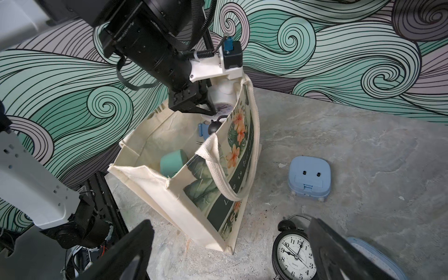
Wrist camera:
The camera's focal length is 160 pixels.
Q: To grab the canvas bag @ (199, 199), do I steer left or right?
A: Confirmed: left.
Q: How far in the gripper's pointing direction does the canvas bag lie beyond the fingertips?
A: I'd say 10.3 cm.
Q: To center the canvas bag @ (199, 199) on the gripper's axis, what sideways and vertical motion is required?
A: It's 4.2 cm to the left and 8.7 cm down.
